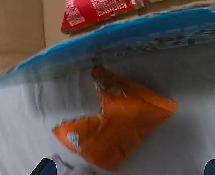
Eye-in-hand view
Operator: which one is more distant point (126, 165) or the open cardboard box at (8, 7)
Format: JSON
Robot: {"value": "point (126, 165)"}
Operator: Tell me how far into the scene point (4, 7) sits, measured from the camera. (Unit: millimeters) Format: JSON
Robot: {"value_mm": 134}
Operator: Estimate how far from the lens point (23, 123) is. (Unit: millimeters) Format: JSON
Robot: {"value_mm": 260}
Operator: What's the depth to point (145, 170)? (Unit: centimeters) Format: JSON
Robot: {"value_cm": 17.5}
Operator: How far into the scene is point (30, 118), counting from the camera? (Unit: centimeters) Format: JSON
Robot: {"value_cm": 25.1}
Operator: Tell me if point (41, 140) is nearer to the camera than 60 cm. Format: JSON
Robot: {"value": true}
